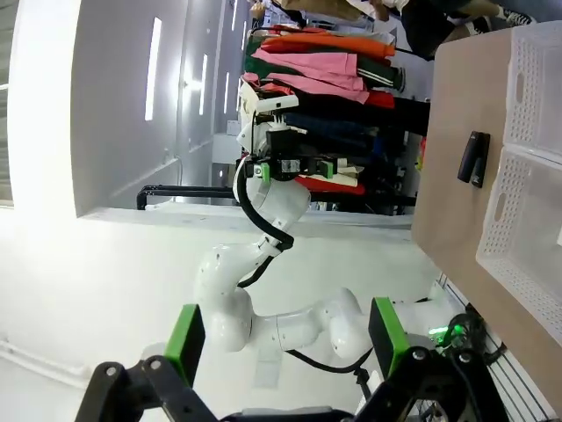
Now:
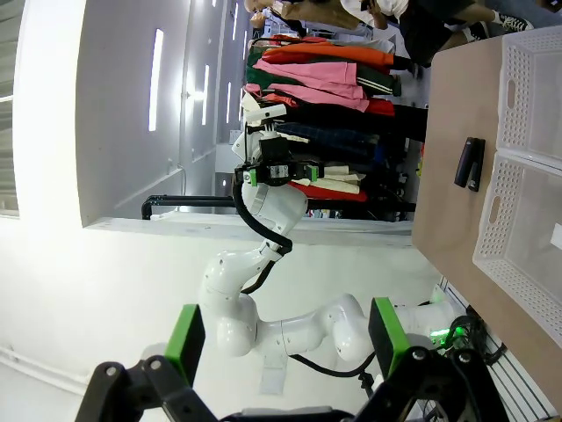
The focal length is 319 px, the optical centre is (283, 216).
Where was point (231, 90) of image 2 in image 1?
[229, 79]
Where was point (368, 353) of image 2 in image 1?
[364, 351]
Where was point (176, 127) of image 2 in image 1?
[173, 116]
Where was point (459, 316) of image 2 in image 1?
[458, 313]
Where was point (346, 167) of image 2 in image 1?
[344, 159]
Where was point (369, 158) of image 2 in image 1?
[367, 151]
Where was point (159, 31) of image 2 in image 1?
[157, 19]
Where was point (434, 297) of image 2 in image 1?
[432, 294]
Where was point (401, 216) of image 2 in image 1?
[399, 210]
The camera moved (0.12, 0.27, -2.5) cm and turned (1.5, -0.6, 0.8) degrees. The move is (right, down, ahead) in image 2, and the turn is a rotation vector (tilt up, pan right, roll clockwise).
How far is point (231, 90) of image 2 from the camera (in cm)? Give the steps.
Match in image 1: (229, 79)
Lens distortion: too large to triangulate
Estimated depth ≈ 559.6 cm
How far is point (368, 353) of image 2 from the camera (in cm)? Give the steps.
Match in image 1: (364, 351)
Lens distortion: too large to triangulate
Estimated depth ≈ 79.6 cm
